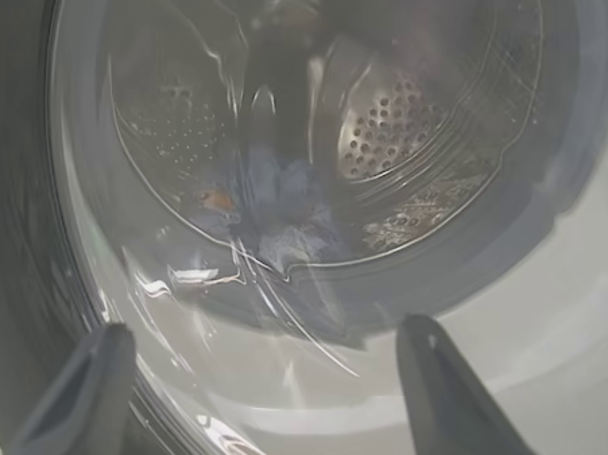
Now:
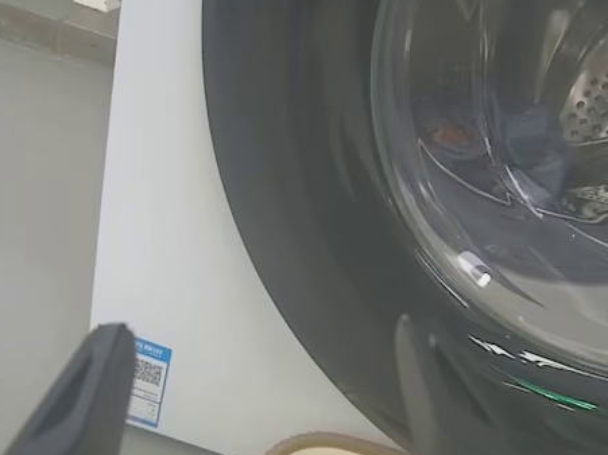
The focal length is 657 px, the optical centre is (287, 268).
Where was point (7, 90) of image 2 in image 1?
out of view
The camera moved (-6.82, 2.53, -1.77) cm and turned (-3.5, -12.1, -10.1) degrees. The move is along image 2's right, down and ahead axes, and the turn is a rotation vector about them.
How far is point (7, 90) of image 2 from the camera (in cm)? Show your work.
In image 1: out of view, so can't triangulate
Depth by eye: about 110.4 cm
